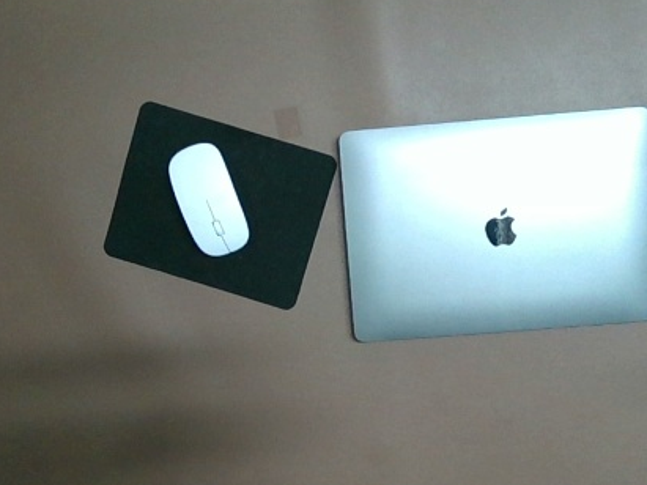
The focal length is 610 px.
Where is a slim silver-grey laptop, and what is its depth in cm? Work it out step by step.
Location: (488, 225)
Endpoints: (493, 120), (510, 329)
Apparent size = √((510 - 493)² + (329 - 120)²) = 210 px
Actual size ≈ 20.7 cm
Depth = focal length · actual size / apparent size = 610 · 20.7 / 210 = 60.1 cm
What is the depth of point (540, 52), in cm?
59.0
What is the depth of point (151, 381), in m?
0.644
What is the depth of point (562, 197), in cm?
59.9
